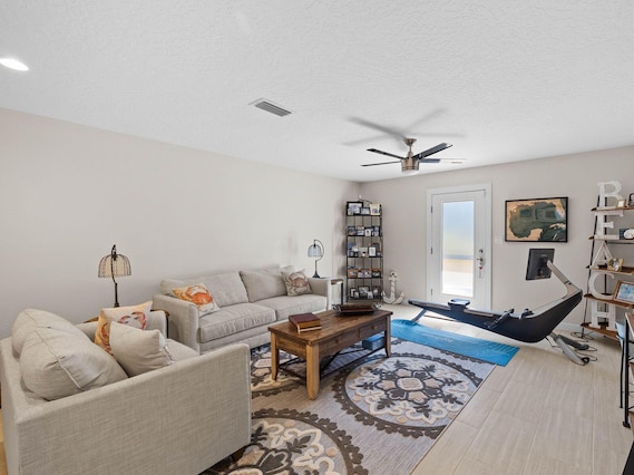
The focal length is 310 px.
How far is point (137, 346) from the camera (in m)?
1.674
